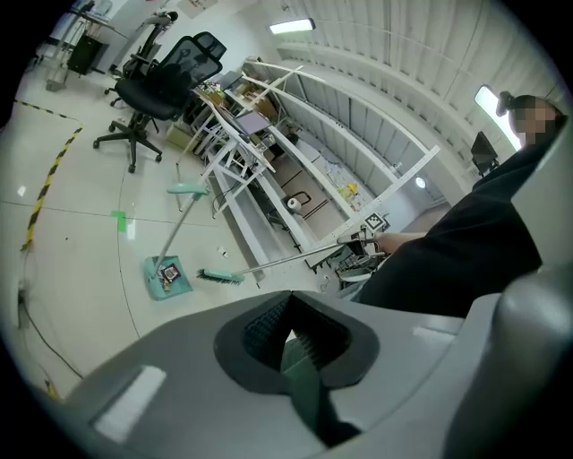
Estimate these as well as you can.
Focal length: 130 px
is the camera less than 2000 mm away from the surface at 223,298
Yes
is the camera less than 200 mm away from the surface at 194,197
No
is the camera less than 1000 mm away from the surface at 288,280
No
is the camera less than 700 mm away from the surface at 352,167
No
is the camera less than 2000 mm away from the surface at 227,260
Yes
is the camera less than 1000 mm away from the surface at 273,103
No
